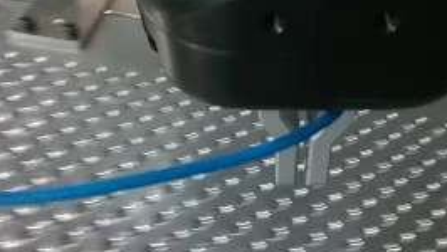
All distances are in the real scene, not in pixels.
Going straight from the point at (402, 237) to the point at (124, 24) covers 251 mm.
The point at (147, 237) sits 257 mm from the camera.
Between the point at (425, 237) and the point at (116, 109), the lens is nearest to the point at (425, 237).
